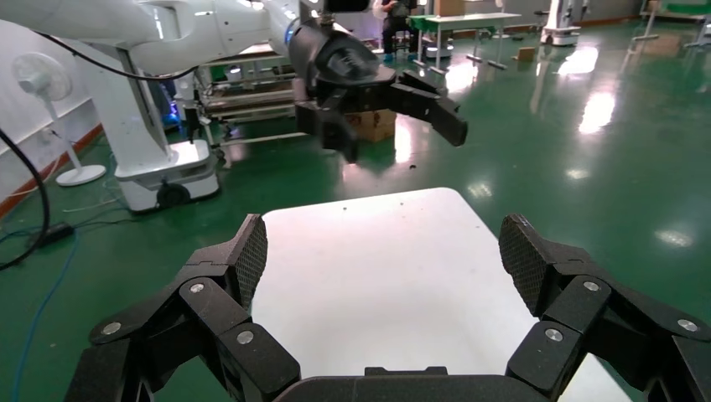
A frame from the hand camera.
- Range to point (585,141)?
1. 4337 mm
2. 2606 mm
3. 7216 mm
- 2.
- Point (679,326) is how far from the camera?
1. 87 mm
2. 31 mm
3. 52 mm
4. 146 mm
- 1.
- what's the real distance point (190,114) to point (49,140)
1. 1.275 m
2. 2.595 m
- 1.
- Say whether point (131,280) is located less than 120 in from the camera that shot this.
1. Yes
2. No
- 1.
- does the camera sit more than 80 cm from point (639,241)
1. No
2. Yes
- 2.
